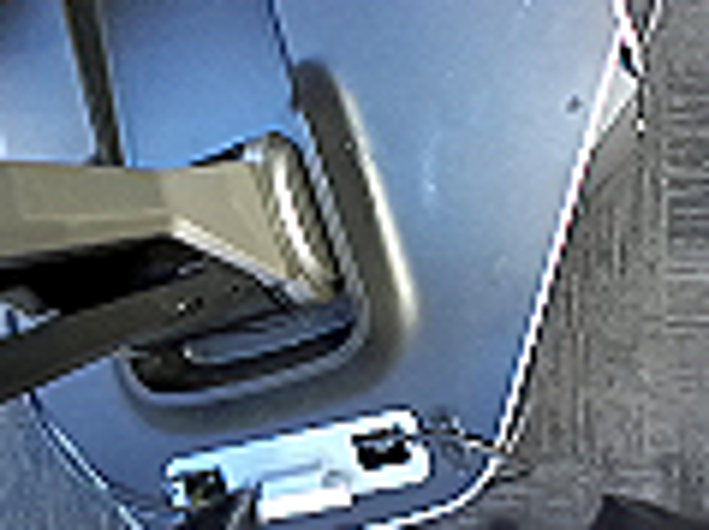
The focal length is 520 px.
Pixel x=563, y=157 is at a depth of 37.0 cm.
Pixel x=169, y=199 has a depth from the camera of 25.5 cm.
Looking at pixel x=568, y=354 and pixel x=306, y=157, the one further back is pixel x=568, y=354.
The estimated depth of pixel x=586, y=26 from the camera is 36.3 cm.
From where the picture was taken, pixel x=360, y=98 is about 40.4 cm away.
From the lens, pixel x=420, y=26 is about 39.3 cm away.
